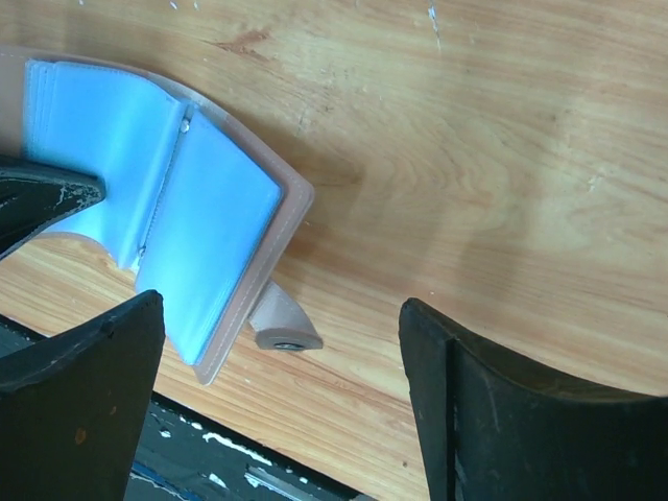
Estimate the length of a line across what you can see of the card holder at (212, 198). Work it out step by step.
Physical size ≈ 16.7 cm
Edge pixels: (19, 46), (319, 347)
Size in pixels = √((319 - 19)² + (347 - 46)²) = 425 px
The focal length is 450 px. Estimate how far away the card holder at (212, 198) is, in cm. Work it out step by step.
Distance from the camera = focal length · physical size / size in pixels = 450 · 16.7 / 425 = 17.7 cm
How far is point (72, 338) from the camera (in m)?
0.105
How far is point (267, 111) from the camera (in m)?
0.186
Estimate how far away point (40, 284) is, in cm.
27.5
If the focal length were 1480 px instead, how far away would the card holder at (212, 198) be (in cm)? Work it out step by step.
Distance from the camera = focal length · physical size / size in pixels = 1480 · 16.7 / 425 = 58.2 cm
